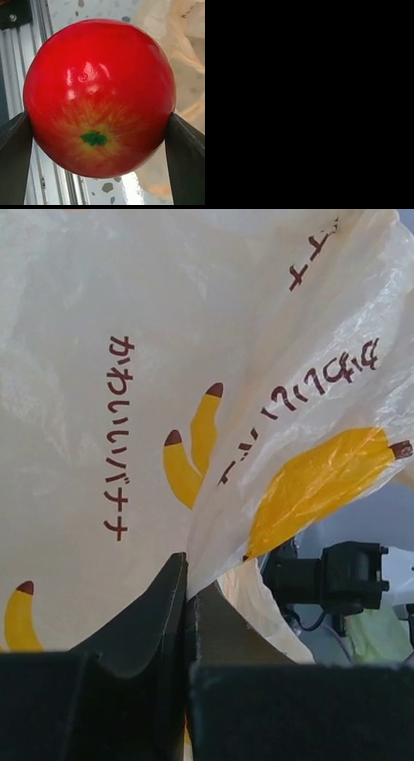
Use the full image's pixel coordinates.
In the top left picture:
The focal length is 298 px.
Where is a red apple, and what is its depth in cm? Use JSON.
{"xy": [99, 98], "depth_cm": 11.9}
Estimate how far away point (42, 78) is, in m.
0.126
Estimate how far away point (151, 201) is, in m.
0.445
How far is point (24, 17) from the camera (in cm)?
55.9
